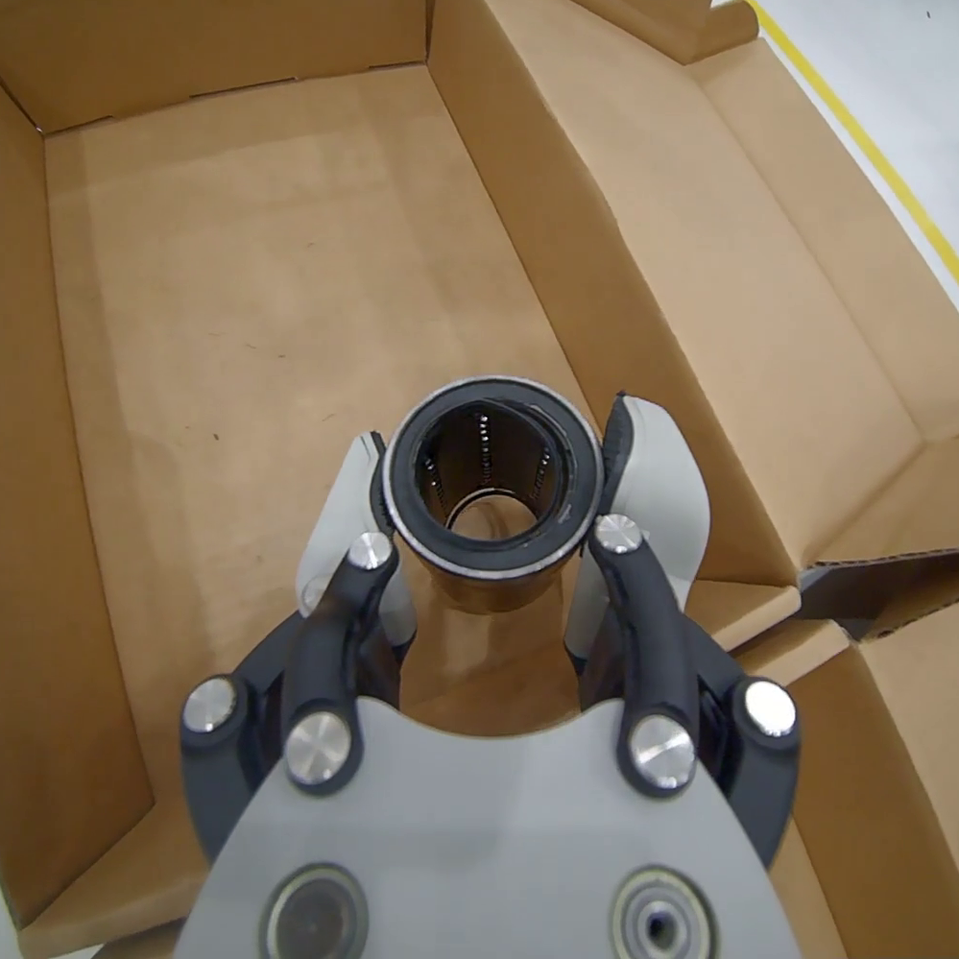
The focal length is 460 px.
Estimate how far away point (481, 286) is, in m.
0.218
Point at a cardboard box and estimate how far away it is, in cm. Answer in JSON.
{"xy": [217, 225], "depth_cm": 20.9}
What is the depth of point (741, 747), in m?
0.064
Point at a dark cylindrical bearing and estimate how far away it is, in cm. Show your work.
Pixel: (550, 440)
Edge pixels: (414, 551), (581, 417)
Size in pixels = sqrt((581 - 414)**2 + (551 - 417)**2) = 214 px
Actual size ~ 4.8 cm
Distance = focal length * actual size / size in pixels = 460 * 4.8 / 214 = 10.3 cm
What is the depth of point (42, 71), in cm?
18.5
